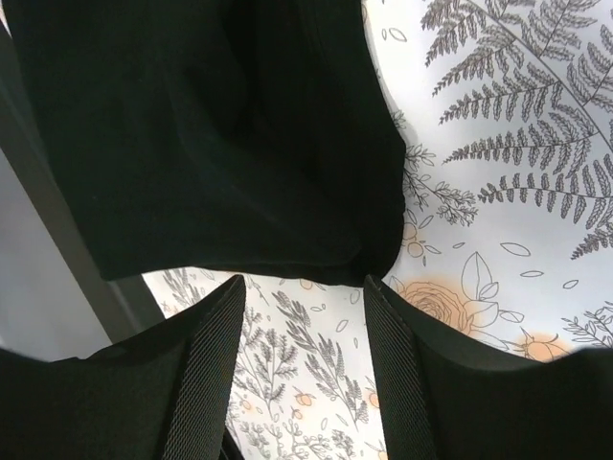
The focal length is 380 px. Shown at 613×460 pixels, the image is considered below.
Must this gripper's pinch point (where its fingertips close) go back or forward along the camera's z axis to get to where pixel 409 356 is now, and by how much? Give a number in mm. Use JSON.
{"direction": "back", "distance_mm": 67}

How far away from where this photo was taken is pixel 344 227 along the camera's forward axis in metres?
0.173

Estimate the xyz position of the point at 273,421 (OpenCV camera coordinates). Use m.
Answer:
(-0.027, 0.153, 0.307)

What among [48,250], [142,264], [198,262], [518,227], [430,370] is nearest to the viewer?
[430,370]

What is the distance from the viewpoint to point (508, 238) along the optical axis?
0.555 feet

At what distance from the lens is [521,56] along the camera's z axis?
14.5 centimetres

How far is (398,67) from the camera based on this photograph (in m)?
0.169

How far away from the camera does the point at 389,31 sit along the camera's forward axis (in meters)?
0.166

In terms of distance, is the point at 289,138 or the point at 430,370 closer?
the point at 430,370

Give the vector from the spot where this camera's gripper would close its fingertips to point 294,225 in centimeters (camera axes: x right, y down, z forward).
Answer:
(-0.4, -2.3, 1.9)

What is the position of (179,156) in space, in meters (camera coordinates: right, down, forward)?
(-0.075, -0.046, 0.220)

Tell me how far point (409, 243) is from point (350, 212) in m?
0.035

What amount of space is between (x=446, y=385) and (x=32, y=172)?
17.72 inches

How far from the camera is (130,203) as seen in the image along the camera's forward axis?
0.812 ft

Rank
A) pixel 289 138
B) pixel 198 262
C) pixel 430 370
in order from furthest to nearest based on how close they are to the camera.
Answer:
pixel 198 262 > pixel 289 138 > pixel 430 370

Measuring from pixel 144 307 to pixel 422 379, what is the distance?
334 mm

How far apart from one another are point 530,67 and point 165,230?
0.213 meters

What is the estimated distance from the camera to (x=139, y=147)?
0.756ft

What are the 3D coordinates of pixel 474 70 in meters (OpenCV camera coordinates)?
(0.069, -0.068, 0.155)

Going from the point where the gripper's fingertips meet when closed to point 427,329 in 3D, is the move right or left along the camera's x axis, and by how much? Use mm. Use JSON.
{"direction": "right", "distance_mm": 31}

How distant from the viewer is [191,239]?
237 millimetres

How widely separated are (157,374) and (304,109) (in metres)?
0.154

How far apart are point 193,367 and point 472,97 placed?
149 mm

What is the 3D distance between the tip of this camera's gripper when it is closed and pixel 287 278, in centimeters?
8.5

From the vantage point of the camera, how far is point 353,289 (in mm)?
223

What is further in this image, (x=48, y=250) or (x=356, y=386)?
(x=48, y=250)

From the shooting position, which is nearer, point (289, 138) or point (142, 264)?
point (289, 138)
